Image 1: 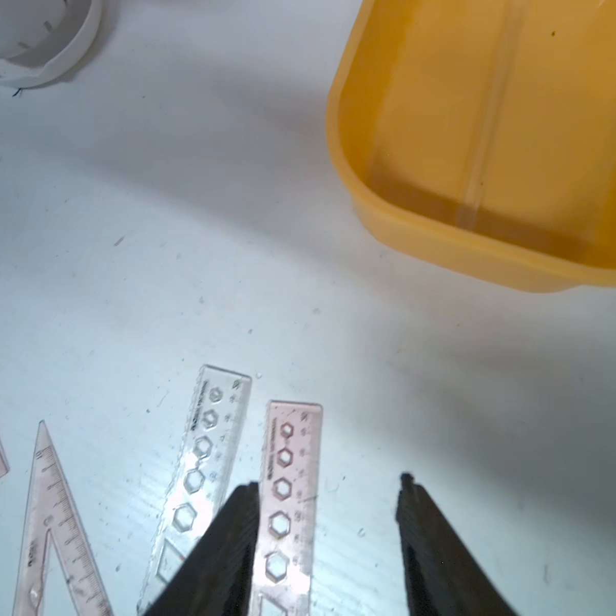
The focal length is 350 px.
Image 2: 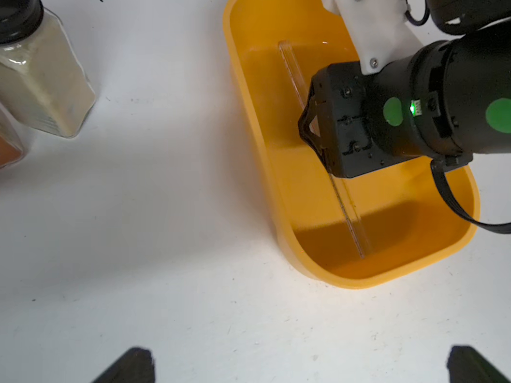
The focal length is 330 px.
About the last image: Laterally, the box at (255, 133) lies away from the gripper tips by 3 centimetres to the left.
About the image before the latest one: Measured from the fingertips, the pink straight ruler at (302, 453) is 10 centimetres away.
